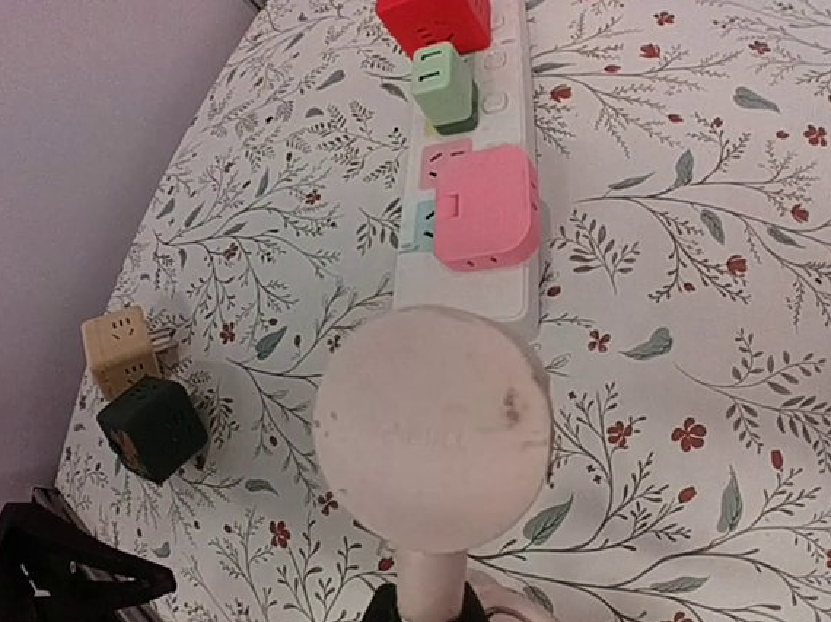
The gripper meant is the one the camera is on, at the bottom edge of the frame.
The end effector points straight at the pink adapter near (487,188) after shifting 1in to the right and 2in up.
Horizontally, the power strip near (499,294) is offset from the gripper to the right.
The forward offset of the red cube from the gripper's fingertips along the gripper's pointing direction is 11in.
In the wrist camera image, the vertical offset of the red cube from the gripper's pointing line is 6in up.
